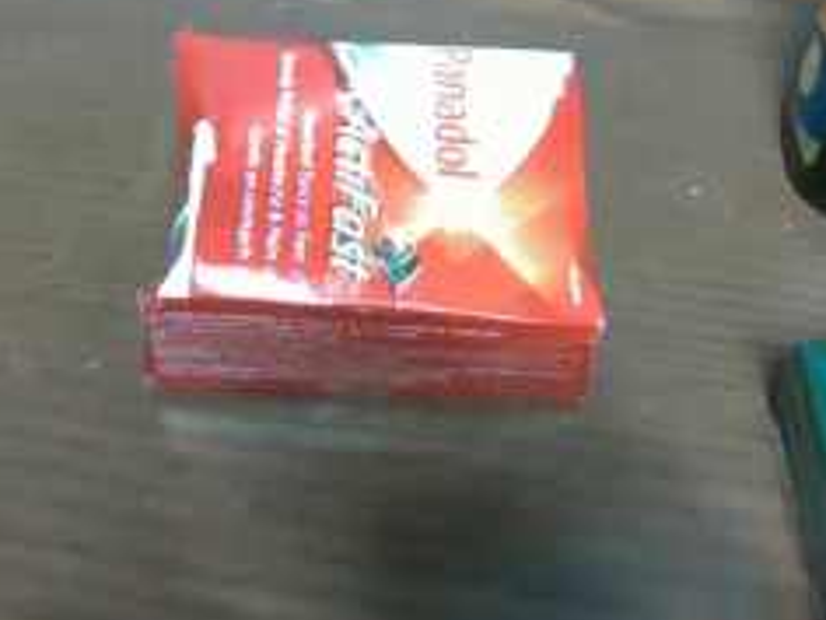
gripper aperture needed for the red box located at (379, 274)? [centimeters] Tell me briefly.
Answer: I'd estimate 7.6 centimetres.
Let me know the depth of the red box located at (379, 274). [centimeters] Tell me briefly.
Answer: The camera is 20.9 centimetres from the red box located at (379, 274).
